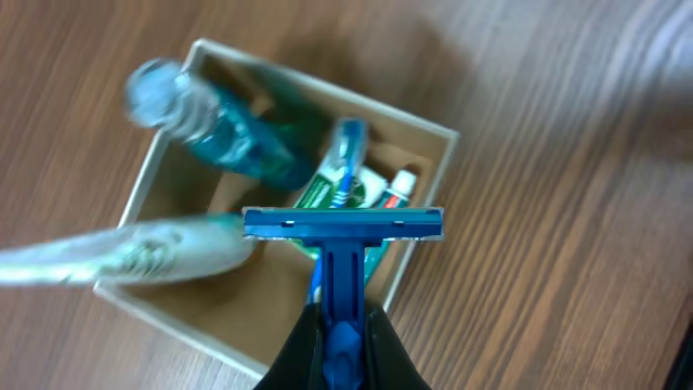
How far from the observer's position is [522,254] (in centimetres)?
29.5

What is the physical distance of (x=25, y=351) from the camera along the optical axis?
35.4 cm

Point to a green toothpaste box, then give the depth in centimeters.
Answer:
(373, 190), 28.8 centimeters

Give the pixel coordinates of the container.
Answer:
(430, 131)

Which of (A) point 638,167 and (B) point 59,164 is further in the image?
(B) point 59,164

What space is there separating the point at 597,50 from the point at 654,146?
0.093 metres

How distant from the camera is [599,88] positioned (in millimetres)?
294

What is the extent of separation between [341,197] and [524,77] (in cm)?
19.0

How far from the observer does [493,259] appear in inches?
11.75

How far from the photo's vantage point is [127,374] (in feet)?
1.105

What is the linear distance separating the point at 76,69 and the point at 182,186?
0.713 feet

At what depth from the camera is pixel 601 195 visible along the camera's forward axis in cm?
29.0

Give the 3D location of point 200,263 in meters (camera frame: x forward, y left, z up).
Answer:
(0.208, 0.087, -0.040)

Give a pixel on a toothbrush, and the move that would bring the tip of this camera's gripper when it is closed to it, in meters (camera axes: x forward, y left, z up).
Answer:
(347, 146), offset (0.184, -0.001, 0.073)

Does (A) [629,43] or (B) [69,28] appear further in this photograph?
(B) [69,28]

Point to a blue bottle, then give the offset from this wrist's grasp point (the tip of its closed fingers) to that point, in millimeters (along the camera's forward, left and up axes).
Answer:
(234, 137), offset (97, 61, 66)

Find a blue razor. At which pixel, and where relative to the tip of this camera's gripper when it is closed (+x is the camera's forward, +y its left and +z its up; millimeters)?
(341,225), offset (-11, 0, 27)

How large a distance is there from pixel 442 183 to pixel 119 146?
31.9 centimetres

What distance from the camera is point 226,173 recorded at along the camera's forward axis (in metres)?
0.333

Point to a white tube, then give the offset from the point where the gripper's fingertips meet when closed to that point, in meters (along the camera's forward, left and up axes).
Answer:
(142, 255), offset (0.069, 0.095, 0.006)

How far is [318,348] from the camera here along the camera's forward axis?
74 millimetres

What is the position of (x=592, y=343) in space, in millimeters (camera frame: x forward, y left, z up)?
(284, -201, -121)

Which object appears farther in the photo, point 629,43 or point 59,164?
point 59,164
